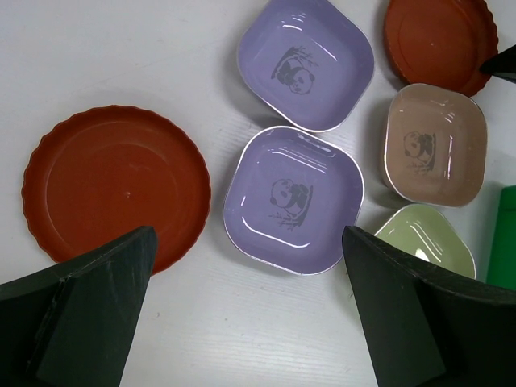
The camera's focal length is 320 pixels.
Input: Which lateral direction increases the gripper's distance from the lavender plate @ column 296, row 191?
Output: Left.
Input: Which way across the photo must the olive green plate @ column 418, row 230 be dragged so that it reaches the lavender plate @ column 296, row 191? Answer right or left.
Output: Left.
